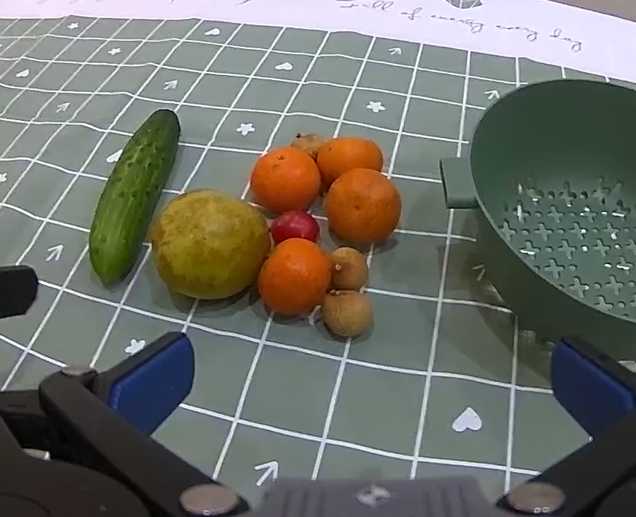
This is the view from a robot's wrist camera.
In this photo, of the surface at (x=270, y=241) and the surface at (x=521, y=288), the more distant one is the surface at (x=270, y=241).
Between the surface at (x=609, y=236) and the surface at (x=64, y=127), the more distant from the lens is the surface at (x=64, y=127).
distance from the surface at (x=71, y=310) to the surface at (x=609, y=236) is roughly 36.2 centimetres
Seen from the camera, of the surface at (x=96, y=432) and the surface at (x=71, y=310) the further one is the surface at (x=71, y=310).
